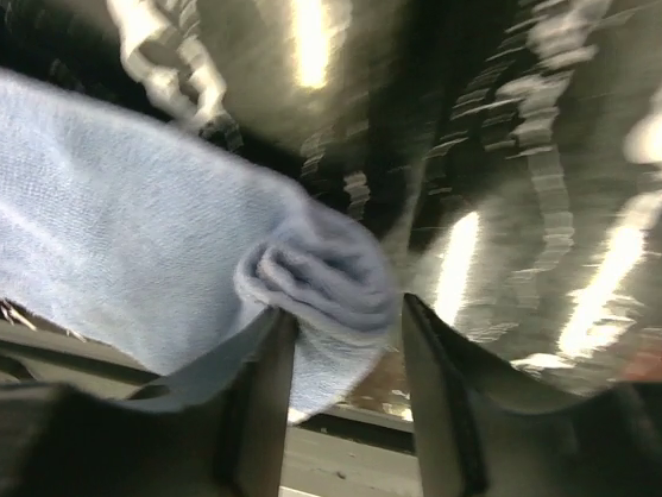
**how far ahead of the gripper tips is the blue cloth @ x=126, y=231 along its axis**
~1.8 cm

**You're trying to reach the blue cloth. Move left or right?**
left

